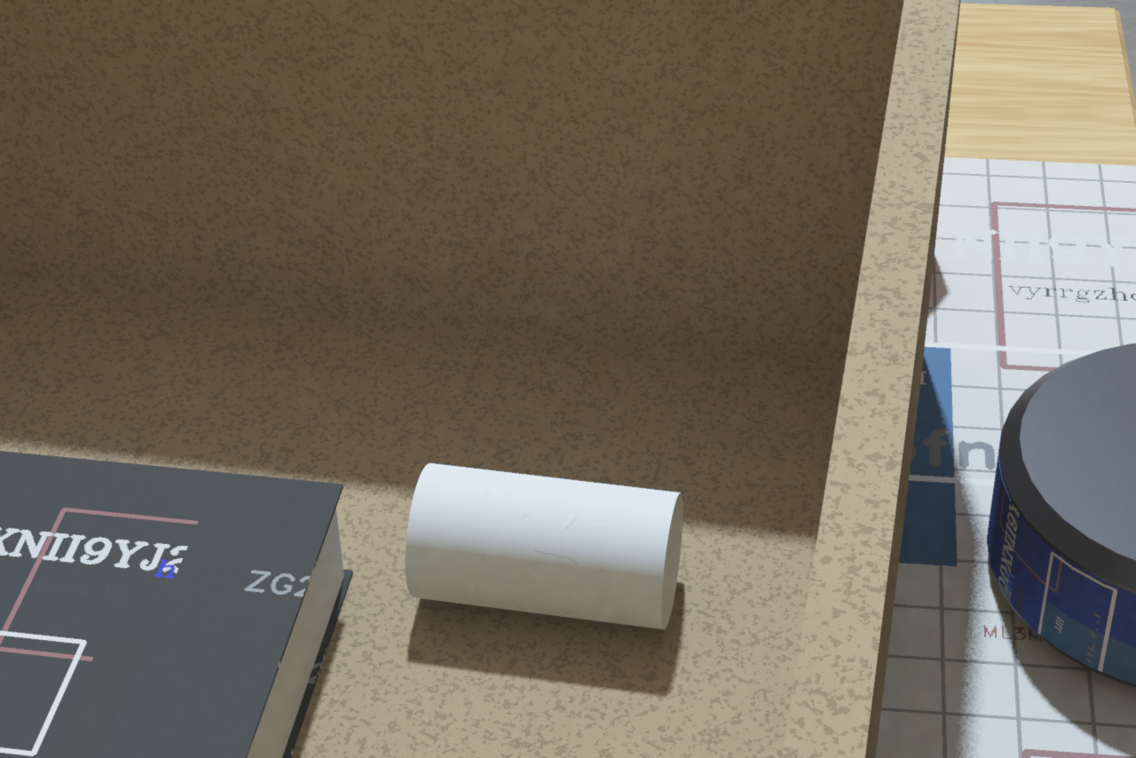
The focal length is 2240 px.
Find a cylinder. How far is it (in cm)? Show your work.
Pixel: (544, 545)
Endpoints: (407, 528), (679, 562)
Size in the image = sqrt((679 - 407)^2 + (562 - 528)^2) = 274 px
Real size ≈ 5.9 cm
Depth = focal length * real size / size in the image = 2240 * 5.9 / 274 = 48.2 cm
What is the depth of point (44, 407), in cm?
54.9
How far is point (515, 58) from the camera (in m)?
0.52
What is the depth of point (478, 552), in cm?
47.5
